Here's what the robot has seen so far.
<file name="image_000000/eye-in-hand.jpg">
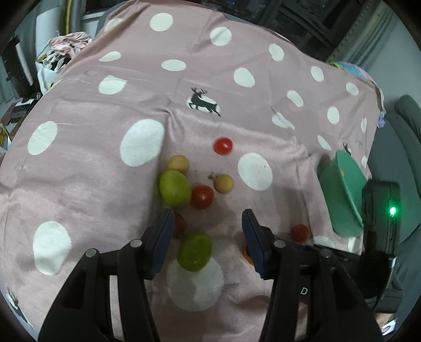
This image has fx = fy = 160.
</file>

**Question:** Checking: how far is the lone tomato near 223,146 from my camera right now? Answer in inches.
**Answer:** Roughly 9.4 inches.

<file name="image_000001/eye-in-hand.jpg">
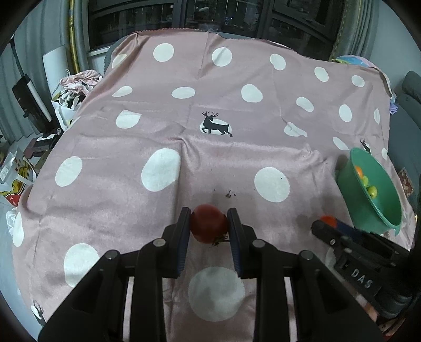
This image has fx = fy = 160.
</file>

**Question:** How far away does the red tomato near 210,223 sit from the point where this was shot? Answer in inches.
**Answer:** Roughly 4.2 inches.

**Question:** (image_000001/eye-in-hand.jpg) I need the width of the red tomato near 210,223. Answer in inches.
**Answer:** Roughly 1.0 inches.

